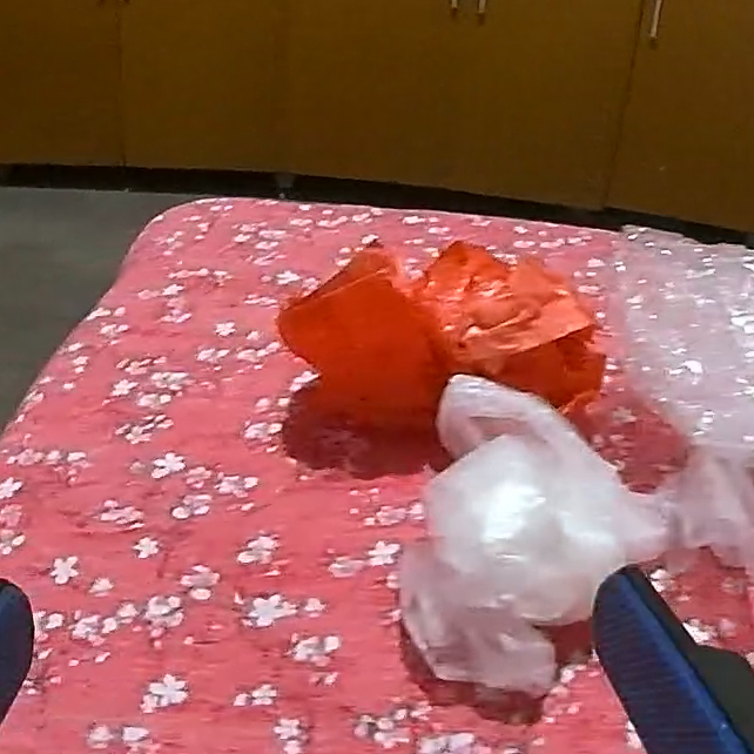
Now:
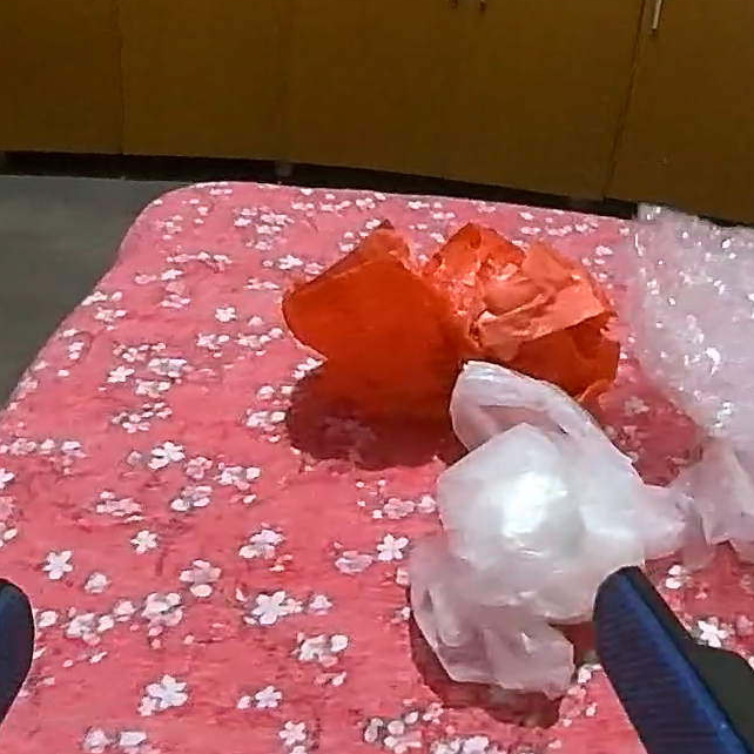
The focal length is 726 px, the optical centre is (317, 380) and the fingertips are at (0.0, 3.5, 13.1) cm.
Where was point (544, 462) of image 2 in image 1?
[525, 471]
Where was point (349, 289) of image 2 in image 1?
[341, 306]
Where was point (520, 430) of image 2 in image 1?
[503, 440]
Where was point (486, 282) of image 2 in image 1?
[474, 298]
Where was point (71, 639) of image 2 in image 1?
[76, 640]
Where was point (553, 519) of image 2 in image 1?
[531, 525]
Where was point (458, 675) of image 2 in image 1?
[444, 675]
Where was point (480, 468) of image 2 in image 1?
[465, 476]
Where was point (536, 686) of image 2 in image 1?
[519, 685]
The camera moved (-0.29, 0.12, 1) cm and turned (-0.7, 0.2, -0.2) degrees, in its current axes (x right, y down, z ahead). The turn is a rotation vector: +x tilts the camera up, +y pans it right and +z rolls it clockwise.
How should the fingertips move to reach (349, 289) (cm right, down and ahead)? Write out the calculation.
In image 1: (341, 306)
Lens distortion: too large to triangulate
Depth ≈ 21.4 cm
Right of the camera = (x - centre x) * depth / focal length = (349 - 317) * 21.4 / 726 = 0.9 cm
Down from the camera = (y - centre y) * depth / focal length = (289 - 380) * 21.4 / 726 = -2.7 cm
From the fingertips = (right, down, depth) - fingertips = (0.9, -2.7, 21.4) - (0.0, 3.5, 13.1) = (0.9, -6.2, 8.3) cm
Would the fingertips close on that exact spot? no
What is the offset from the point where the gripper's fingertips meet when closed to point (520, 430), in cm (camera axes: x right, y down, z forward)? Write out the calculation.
In image 1: (503, 440)
Lens distortion: too large to triangulate
Depth ≈ 17.7 cm
Right of the camera ≈ 5.1 cm
Down from the camera ≈ 1.3 cm
From the fingertips = (right, down, depth) - fingertips = (5.1, 1.3, 17.7) - (0.0, 3.5, 13.1) = (5.1, -2.2, 4.6) cm
Would the fingertips close on that exact spot? no
